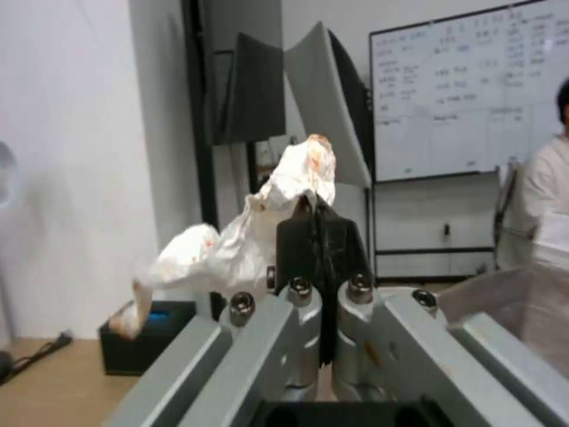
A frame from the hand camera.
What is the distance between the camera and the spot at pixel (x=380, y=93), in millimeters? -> 2553
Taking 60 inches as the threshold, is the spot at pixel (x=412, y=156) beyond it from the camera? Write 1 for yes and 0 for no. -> 1
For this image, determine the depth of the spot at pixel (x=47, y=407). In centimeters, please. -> 63.6
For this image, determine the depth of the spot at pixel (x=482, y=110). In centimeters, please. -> 244.3
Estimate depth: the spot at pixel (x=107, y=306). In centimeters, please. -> 83.0
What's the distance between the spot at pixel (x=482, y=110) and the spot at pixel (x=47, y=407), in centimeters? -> 302.3
